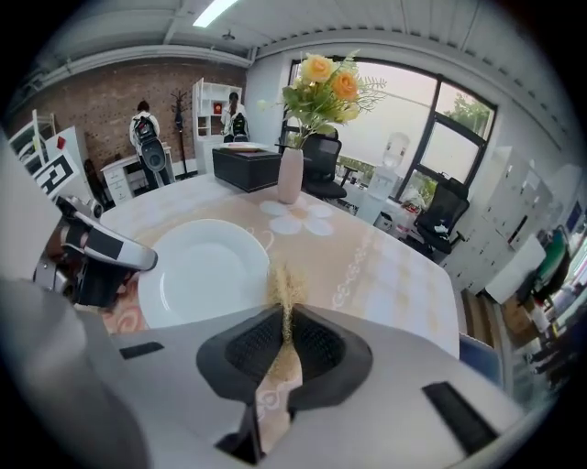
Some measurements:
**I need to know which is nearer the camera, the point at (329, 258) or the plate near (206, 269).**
Going with the plate near (206, 269).

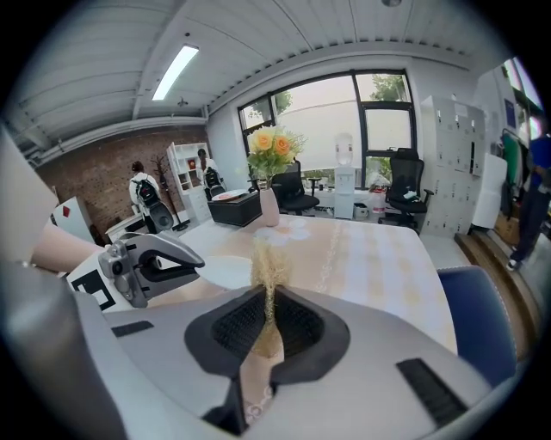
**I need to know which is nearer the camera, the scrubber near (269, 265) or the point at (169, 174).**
Going with the scrubber near (269, 265).

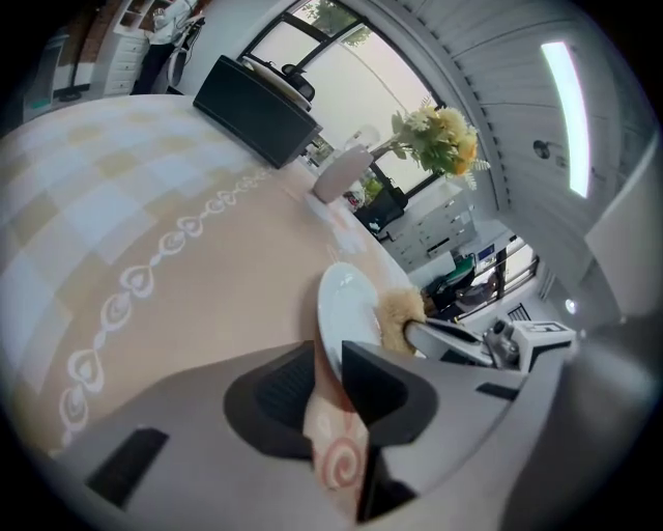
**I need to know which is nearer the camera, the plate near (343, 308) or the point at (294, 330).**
Going with the point at (294, 330).

